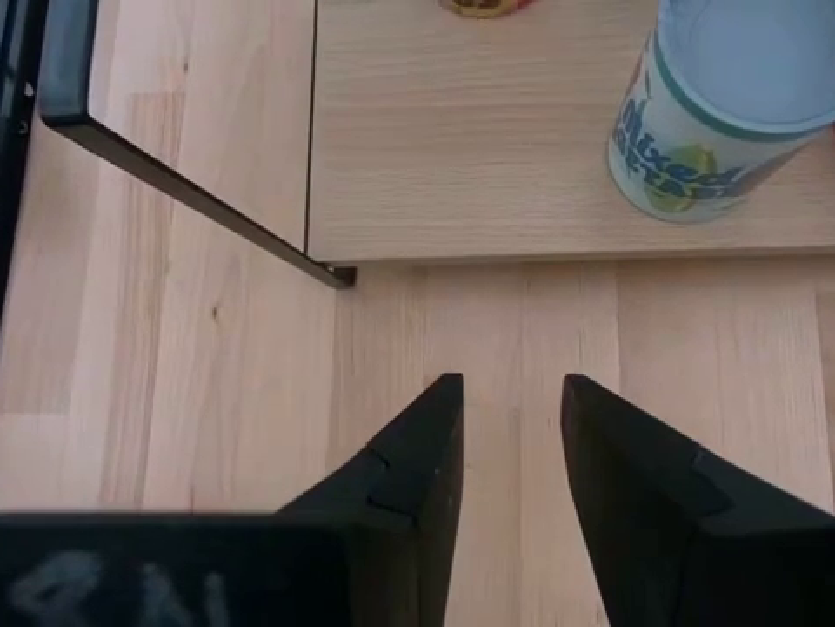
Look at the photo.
Would the black bar at (143, 162) be cut away before the middle if you cropped the photo bit by bit from its right side? no
If this photo were printed as a transparency, would the black bar at (143, 162) appear on the left or right when viewed face-up? left
